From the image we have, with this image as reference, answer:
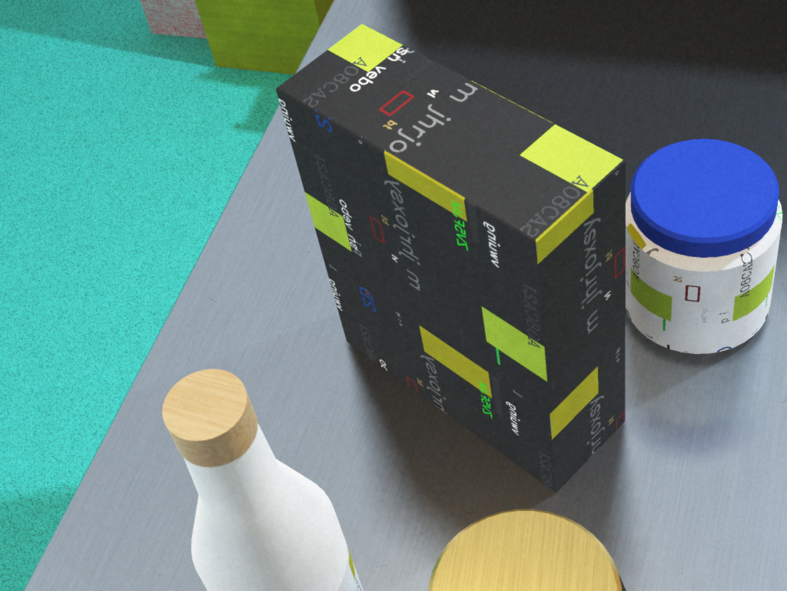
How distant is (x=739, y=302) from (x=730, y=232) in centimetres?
5.2

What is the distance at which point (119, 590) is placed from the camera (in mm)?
649

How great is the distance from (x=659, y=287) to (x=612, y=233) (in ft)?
0.394

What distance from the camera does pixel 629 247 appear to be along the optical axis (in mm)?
664

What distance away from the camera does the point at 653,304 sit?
0.670 m

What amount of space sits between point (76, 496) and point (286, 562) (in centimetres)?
25.6

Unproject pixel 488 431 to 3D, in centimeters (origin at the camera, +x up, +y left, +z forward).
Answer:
(-7.3, -5.1, 66.2)

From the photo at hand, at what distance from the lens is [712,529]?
0.623 m

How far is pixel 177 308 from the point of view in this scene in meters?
0.769

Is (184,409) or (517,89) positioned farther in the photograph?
(517,89)

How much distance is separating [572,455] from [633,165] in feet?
0.766

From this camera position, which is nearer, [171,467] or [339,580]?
[339,580]

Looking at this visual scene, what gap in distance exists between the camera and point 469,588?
0.498 meters

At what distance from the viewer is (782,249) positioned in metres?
0.731

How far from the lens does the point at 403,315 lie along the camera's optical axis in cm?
64.5

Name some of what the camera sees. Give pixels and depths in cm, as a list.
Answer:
- box [468, 247]: 54.4 cm

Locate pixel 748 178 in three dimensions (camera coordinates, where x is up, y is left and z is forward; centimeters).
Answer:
(6.0, -18.4, 64.1)

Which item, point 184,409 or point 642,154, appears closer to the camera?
point 184,409
